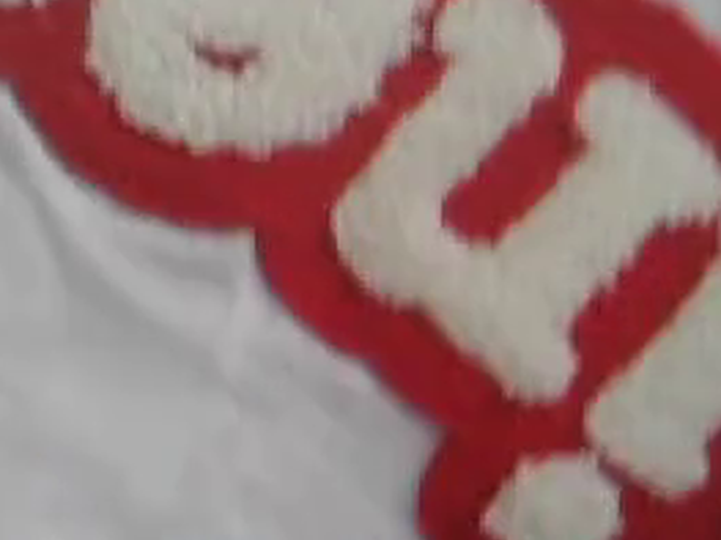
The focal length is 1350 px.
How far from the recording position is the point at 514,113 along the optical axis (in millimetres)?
197

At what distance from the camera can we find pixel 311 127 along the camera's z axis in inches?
7.59

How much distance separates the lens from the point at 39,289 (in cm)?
19.2

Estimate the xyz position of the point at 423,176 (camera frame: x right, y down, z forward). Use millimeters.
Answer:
(9, -14, 197)

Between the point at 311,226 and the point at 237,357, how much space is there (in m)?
0.023

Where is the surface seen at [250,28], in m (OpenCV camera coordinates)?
(-0.015, -0.034, 0.188)

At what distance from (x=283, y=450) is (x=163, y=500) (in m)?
0.020

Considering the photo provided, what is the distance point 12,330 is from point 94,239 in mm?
18

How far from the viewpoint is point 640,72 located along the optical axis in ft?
0.648

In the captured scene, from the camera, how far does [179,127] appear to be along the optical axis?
0.190 metres

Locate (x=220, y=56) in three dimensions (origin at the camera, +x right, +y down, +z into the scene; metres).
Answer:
(-0.020, -0.030, 0.188)

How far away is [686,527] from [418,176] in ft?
0.243

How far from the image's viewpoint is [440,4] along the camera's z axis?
0.191 meters

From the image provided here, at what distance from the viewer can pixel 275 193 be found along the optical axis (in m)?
0.195

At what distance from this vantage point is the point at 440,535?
0.213m

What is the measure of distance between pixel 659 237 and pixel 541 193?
0.020m

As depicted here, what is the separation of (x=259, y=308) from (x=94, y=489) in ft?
0.122

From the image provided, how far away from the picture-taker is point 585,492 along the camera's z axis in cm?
21.4
